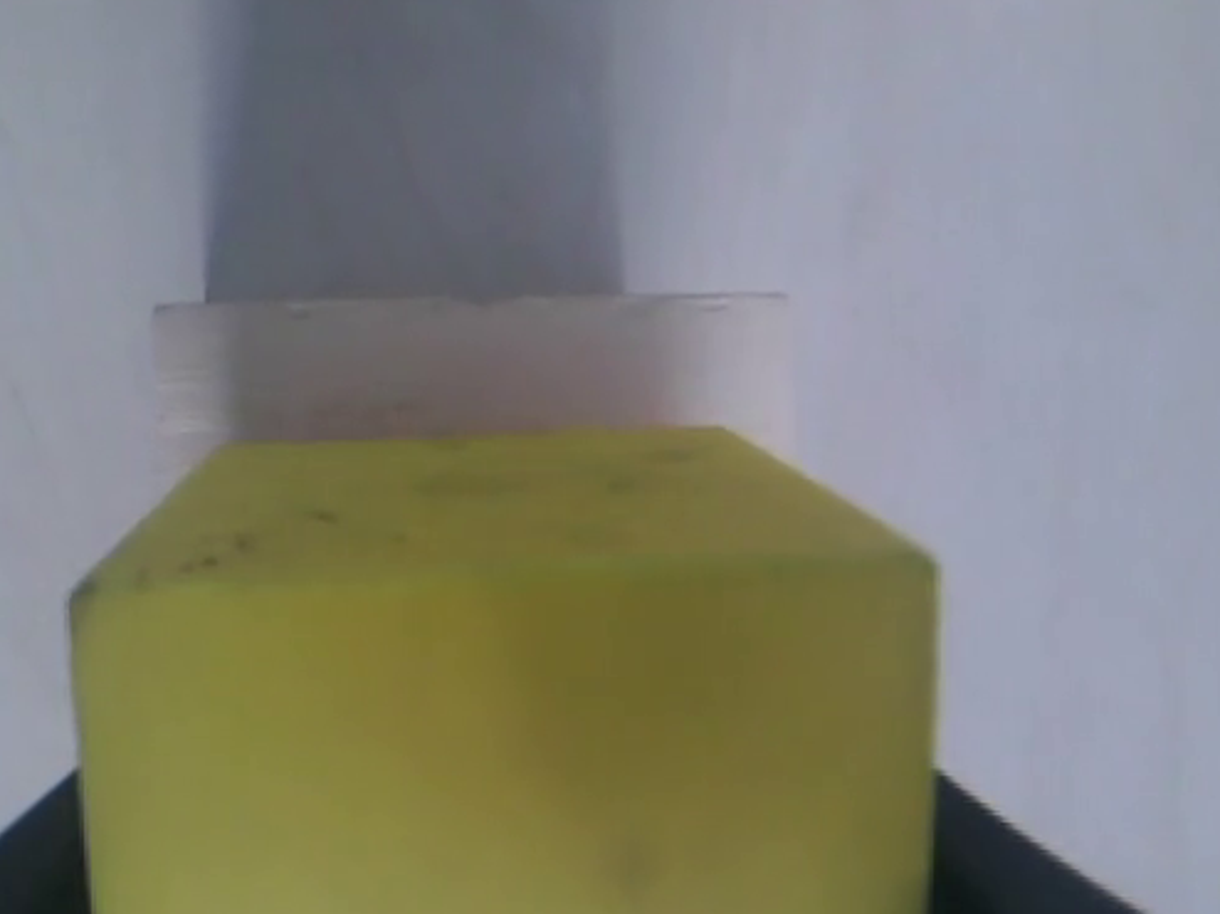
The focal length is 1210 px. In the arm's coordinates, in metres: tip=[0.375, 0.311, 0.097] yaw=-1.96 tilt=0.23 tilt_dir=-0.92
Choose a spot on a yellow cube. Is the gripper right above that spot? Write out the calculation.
Yellow cube: pixel (433, 715)
Where the gripper would land: (408, 543)
Gap right in the picture ≈ -0.010 m, after correcting for the viewing angle (in raw pixels, the point is right of the landing spot)
Gap up in the picture ≈ 0.024 m, after correcting for the viewing angle (in raw pixels, the point is below the landing spot)
Picture right, in the arm's axes = (cos(yaw), sin(yaw)) = (cos(-1.96), sin(-1.96)) = (-0.379, -0.925)
Picture up, in the arm's axes = (-sin(yaw), cos(yaw)) = (0.925, -0.379)
Move = gap right × picture right + gap up × picture up = -0.010 × (-0.379, -0.925) + 0.024 × (0.925, -0.379) = (0.026, 0.000) m
New position = tip + move = (0.375, 0.311) + (0.026, 0.000) = (0.401, 0.311) m
Distance to move = √(0.026² + 0.000²) = 0.026 m
Lined up (within 0.02 m)? 0.026 ≥ 0.02, so no
